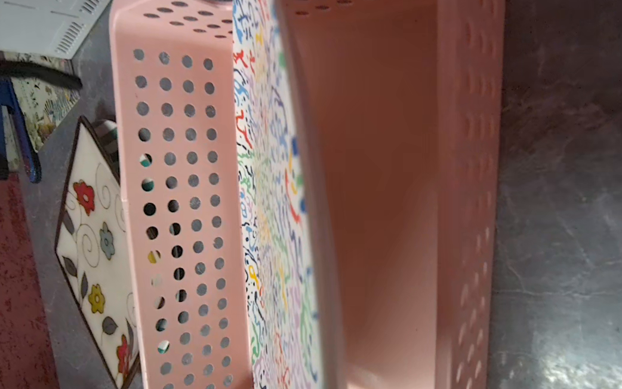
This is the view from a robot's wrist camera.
(1) How far back from point (x=168, y=6) is point (x=80, y=378) along the optical axis?
Solution: About 39.9 cm.
(2) How far back from point (x=450, y=23) is point (x=220, y=51) along the optical axis?
Solution: About 16.8 cm.
(3) How far back from point (x=191, y=377) is point (x=36, y=234) along the optical axis?
Solution: About 37.9 cm.
(4) distance camera point (x=509, y=69)
Solution: About 17.9 cm.
